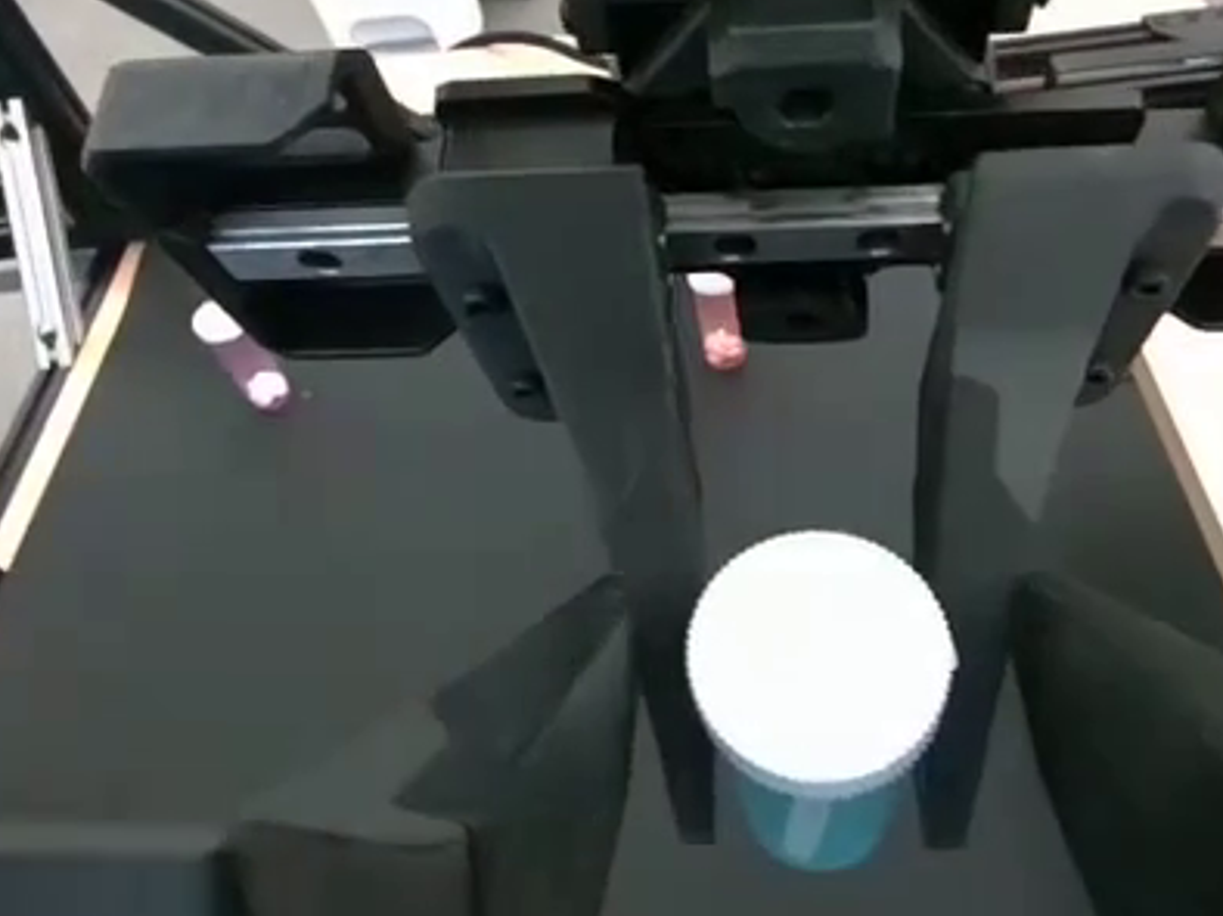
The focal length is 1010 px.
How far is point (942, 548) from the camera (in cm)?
11.4
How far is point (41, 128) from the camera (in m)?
0.581
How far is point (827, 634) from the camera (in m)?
0.103
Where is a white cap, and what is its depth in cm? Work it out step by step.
Pixel: (824, 656)
Endpoints: (689, 632), (945, 696)
Span in pixels = sqrt((945 - 689)**2 + (696 - 632)**2) = 264 px
Actual span ~ 2.6 cm
Depth = focal length * actual span / span in pixels = 1010 * 2.6 / 264 = 9.9 cm
